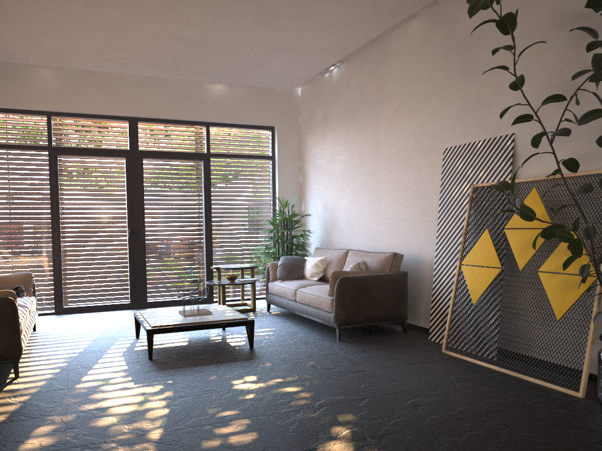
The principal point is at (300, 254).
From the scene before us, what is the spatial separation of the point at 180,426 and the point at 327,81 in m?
6.07

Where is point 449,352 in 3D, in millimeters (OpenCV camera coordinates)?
(1388, 917, 4869)

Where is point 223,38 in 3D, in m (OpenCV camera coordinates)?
(-0.90, -2.51, 6.05)

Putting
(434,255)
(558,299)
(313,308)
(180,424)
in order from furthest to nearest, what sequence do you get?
(313,308)
(434,255)
(558,299)
(180,424)

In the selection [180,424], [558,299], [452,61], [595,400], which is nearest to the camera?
[180,424]

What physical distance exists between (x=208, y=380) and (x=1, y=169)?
16.8 feet

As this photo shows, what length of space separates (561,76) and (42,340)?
5.72 metres

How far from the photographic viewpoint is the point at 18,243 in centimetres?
737

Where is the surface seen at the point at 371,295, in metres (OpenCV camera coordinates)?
(0.76, 0.44, 5.60)

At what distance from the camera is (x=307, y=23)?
5.65 m

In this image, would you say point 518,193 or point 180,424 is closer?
point 180,424

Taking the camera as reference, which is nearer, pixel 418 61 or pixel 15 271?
pixel 418 61

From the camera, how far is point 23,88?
715 centimetres

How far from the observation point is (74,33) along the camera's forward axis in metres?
5.84

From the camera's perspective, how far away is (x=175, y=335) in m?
5.96

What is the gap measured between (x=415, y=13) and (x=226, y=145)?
382 centimetres

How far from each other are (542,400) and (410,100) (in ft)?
12.2

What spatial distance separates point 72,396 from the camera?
3.82 m

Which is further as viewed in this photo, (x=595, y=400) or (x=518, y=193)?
(x=518, y=193)

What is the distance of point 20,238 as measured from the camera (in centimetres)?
737

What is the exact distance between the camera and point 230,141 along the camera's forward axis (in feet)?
28.0

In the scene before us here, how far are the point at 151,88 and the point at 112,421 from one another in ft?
19.2

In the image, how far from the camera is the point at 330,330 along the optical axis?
19.9 feet
